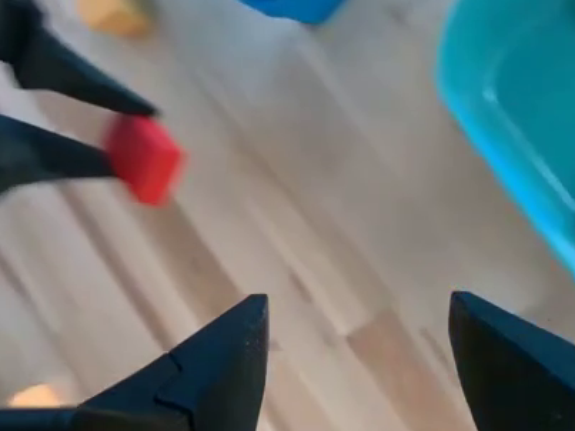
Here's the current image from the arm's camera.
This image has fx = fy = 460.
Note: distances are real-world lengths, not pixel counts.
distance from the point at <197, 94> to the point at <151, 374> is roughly 27.8 cm
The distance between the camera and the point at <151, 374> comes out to 6.9 cm.
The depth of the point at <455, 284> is 26.8 cm.
